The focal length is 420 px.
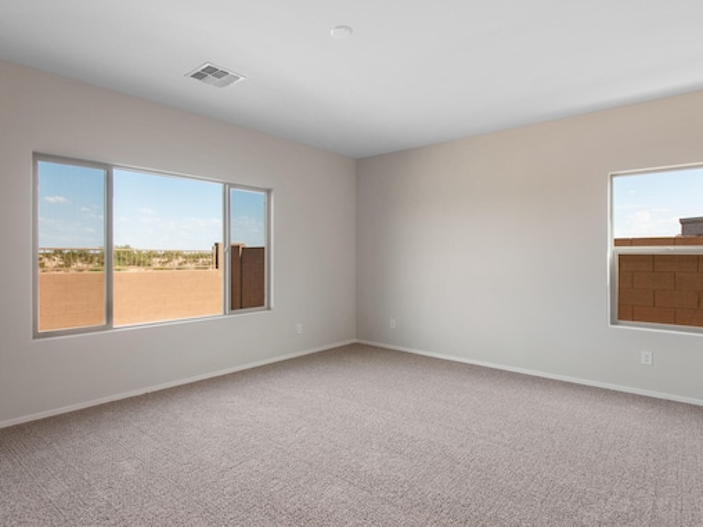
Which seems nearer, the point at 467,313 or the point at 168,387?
the point at 168,387

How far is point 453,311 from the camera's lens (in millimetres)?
5203

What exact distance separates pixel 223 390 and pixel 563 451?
107 inches

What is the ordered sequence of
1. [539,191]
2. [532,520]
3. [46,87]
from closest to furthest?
[532,520] < [46,87] < [539,191]

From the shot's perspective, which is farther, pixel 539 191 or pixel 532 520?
pixel 539 191

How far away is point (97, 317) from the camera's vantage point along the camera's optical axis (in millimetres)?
3490

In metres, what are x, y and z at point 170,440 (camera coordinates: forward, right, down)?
(2.79, -1.22, 1.19)

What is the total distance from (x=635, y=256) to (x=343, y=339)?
11.5ft

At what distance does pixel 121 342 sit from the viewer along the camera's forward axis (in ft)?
11.7

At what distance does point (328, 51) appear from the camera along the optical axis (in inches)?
115

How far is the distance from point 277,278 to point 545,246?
294 cm

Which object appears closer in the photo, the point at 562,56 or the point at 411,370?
the point at 562,56

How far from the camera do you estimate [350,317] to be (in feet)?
20.0

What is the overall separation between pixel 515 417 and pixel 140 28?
12.4ft

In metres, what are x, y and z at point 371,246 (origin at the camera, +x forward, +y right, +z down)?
(5.98, 0.26, -0.24)

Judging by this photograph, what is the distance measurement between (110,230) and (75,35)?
1536 mm

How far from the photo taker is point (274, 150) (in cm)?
496

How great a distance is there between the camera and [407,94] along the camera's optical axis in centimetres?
375

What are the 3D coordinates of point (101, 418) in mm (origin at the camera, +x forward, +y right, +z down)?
(3115, -1895, 1172)

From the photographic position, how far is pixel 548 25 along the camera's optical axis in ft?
8.69

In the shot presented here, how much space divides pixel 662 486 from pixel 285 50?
3.46 metres

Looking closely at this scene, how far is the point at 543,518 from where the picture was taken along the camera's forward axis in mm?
2085

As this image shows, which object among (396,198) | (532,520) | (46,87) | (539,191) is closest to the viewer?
(532,520)
